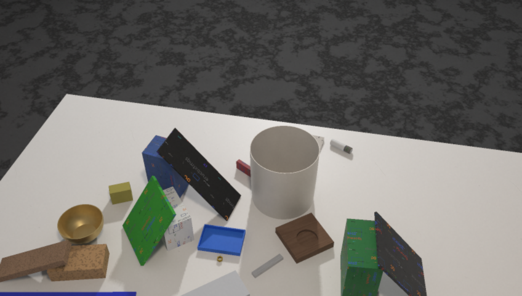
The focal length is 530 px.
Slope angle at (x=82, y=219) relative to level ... 45°
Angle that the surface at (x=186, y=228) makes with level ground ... 90°
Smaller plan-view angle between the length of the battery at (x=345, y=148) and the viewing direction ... 53°
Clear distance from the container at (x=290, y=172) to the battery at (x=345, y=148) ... 11.9 cm
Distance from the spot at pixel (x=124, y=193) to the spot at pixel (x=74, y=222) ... 10.6 cm
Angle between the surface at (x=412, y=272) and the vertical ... 39°
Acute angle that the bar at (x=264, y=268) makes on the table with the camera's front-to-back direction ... 52°
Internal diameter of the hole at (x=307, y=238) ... 3.9 cm
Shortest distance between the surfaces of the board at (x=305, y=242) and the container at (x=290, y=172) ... 1.2 cm
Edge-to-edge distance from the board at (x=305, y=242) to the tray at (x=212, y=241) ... 5.5 cm
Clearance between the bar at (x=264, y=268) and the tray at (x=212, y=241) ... 4.3 cm
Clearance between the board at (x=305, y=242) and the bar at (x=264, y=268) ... 1.6 cm
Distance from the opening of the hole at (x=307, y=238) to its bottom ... 0.6 cm
